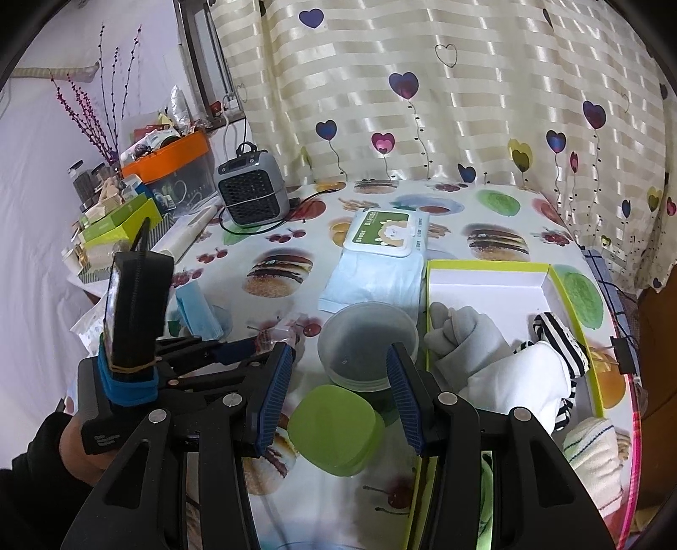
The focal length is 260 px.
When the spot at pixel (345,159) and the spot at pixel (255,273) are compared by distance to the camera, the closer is the spot at pixel (255,273).
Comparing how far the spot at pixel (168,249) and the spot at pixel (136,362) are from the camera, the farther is the spot at pixel (168,249).
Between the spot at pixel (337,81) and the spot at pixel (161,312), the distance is 21.2 inches.
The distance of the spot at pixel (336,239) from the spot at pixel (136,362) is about 12.5 inches.
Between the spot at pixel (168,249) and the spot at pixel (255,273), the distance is 8.0 inches.
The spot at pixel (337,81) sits 16.5 inches from the camera.
